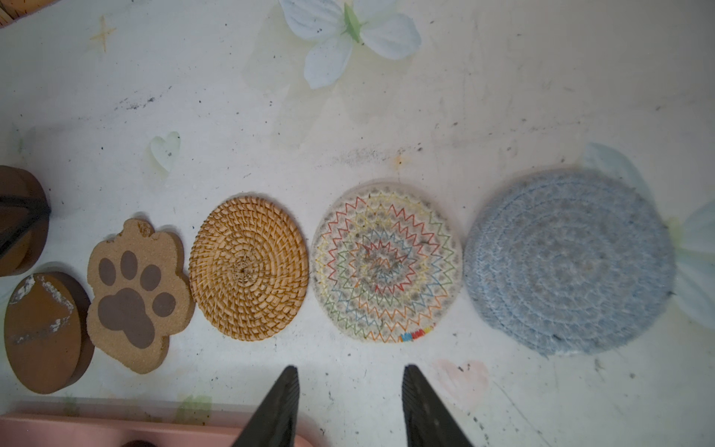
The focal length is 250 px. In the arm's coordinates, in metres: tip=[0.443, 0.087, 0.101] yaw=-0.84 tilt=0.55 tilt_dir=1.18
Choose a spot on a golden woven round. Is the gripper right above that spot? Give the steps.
Golden woven round: at (249, 253)
Spot straight below the gripper: (377, 315)
Gap right in the picture ≈ -0.102 m
Gap up in the picture ≈ 0.039 m
Picture right, in the arm's axes = (cos(yaw), sin(yaw)) = (cos(-0.84), sin(-0.84)) = (0.667, -0.745)
Picture up, in the arm's axes = (-sin(yaw), cos(yaw)) = (0.745, 0.667)
Move = gap right × picture right + gap up × picture up = -0.102 × (0.667, -0.745) + 0.039 × (0.745, 0.667) = (-0.039, 0.102) m
New position = tip + move = (0.443, 0.087) + (-0.039, 0.102) = (0.404, 0.189) m
Length of the move = √((-0.039)² + 0.102²) = 0.109 m
Lined up (within 0.02 m)? 0.109 ≥ 0.02, so no
